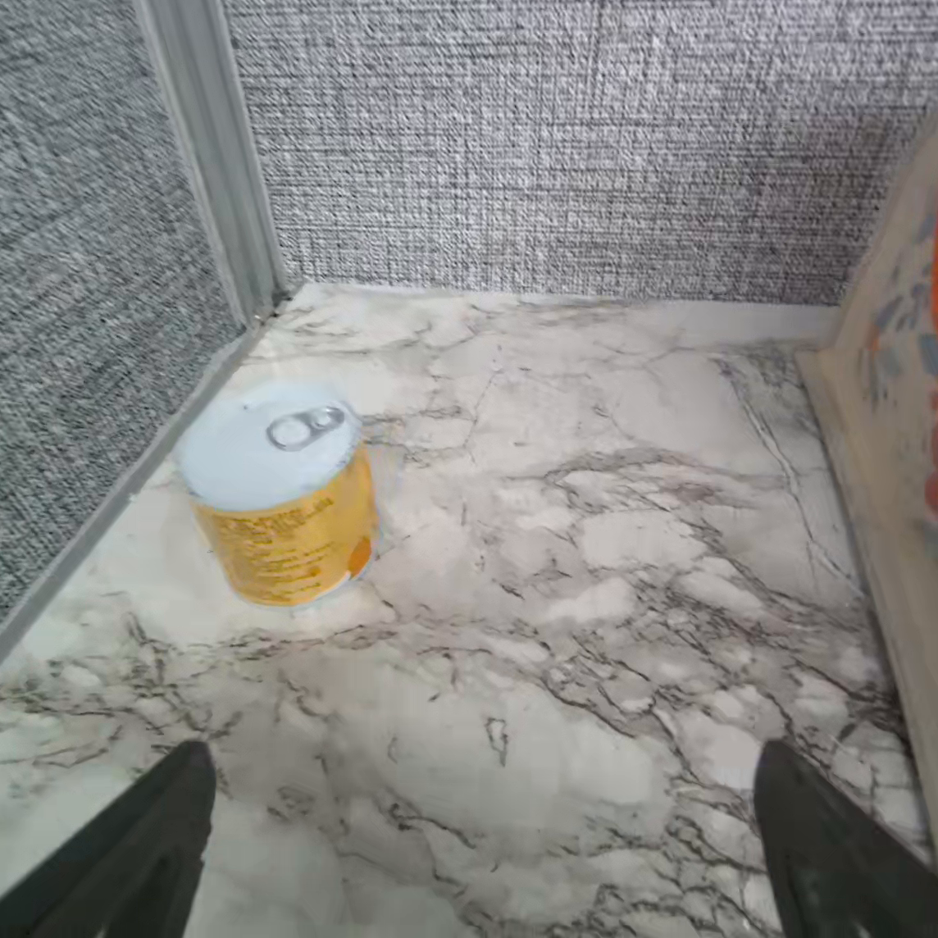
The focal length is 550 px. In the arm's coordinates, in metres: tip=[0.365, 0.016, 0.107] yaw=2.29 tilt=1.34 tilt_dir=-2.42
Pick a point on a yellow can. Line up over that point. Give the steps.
Yellow can: at (279, 491)
Going straight down, the gripper lands at: (475, 925)
Error right in the picture ≈ -0.073 m
Error up in the picture ≈ 0.109 m
Picture right, in the arm's axes = (cos(yaw), sin(yaw)) = (cos(2.29), sin(2.29)) = (-0.659, 0.752)
Picture up, in the arm's axes = (-sin(yaw), cos(yaw)) = (-0.752, -0.659)
Move = error right * picture right + error up * picture up = -0.073 * (-0.659, 0.752) + 0.109 * (-0.752, -0.659) = (-0.034, -0.127) m
New position = tip + move = (0.365, 0.016) + (-0.034, -0.127) = (0.331, -0.111) m
Distance to move = sqrt((-0.034)^2 + (-0.127)^2) = 0.131 m
Lined up to begin with (within 0.02 m)? 0.131 >= 0.02, so no
